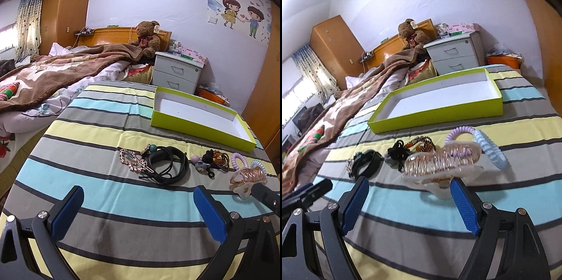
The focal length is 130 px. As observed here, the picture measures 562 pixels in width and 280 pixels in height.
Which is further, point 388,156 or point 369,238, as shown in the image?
point 388,156

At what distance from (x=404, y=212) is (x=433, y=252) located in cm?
6.3

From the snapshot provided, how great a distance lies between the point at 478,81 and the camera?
287 millimetres

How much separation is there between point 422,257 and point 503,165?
0.420ft

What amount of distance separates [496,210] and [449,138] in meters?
0.14

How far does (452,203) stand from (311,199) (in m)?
0.17

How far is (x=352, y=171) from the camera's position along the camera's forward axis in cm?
22.2

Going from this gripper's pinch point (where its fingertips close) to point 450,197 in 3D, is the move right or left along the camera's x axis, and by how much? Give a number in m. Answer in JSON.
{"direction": "right", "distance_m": 0.045}

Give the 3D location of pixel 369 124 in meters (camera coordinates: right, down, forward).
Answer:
(-0.117, -0.036, 0.281)

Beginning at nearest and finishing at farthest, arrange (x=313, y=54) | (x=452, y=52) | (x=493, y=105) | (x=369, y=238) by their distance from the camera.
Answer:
1. (x=369, y=238)
2. (x=493, y=105)
3. (x=452, y=52)
4. (x=313, y=54)

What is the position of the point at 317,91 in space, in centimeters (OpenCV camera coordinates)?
(-208.3, -101.6, 193.4)

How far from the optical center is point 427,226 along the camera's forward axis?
12.2 cm

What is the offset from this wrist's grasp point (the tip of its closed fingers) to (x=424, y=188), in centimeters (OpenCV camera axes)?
(1.6, 1.7, 2.3)

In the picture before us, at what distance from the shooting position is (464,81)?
0.30m

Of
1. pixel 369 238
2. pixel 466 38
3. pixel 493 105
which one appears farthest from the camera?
pixel 466 38

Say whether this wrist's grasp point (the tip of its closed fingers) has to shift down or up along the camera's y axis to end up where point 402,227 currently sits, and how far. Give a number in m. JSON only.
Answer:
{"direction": "down", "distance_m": 0.060}

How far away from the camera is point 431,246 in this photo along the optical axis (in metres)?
0.10

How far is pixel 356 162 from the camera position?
9.24 inches

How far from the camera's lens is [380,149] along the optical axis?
25.1cm

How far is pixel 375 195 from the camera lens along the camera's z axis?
178 millimetres

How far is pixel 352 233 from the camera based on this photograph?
0.14m

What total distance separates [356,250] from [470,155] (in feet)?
0.61

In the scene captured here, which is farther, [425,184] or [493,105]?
[493,105]

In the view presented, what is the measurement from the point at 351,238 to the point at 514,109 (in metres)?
0.33

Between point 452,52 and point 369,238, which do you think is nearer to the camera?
point 369,238

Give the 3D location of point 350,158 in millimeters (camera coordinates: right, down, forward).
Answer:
(-167, 43, 277)

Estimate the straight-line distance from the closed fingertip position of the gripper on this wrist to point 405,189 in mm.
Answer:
49
